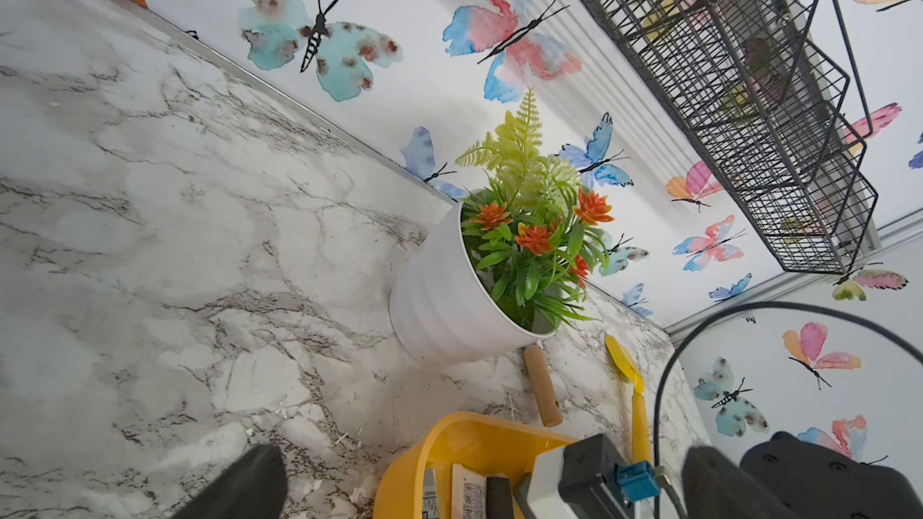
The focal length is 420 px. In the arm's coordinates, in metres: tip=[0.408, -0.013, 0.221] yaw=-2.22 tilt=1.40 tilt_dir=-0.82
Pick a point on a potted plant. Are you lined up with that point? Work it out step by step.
Potted plant: pixel (456, 297)
Spot straight below the gripper: below the picture
Gap right in the picture ≈ 0.083 m
Gap up in the picture ≈ 0.161 m
Picture right, in the arm's axes = (cos(yaw), sin(yaw)) = (cos(-2.22), sin(-2.22)) = (-0.605, -0.797)
Picture up, in the arm's axes = (-sin(yaw), cos(yaw)) = (0.797, -0.605)
Move = gap right × picture right + gap up × picture up = 0.083 × (-0.605, -0.797) + 0.161 × (0.797, -0.605) = (0.078, -0.164) m
Goal = tip + move = (0.408, -0.013) + (0.078, -0.164) = (0.486, -0.177) m
Length of the move = √(0.078² + (-0.164)²) = 0.182 m
Lined up (within 0.02 m)? 0.182 ≥ 0.02, so no
